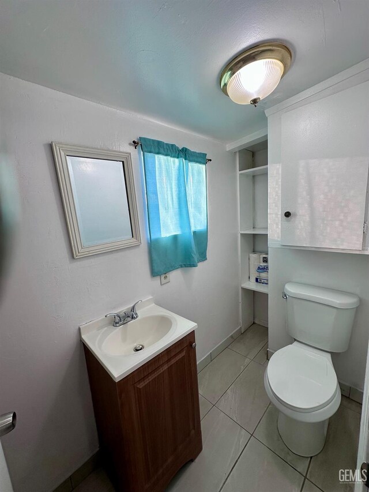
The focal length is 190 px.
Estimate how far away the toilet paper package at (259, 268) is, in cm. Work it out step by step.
Opposite edges: (258, 252), (258, 282)
True span ≈ 34.8 cm
Span in the image = 282 − 252 = 30 px
Depth = focal length × true span / span in the image = 190 × 34.8 / 30 = 220.4 cm
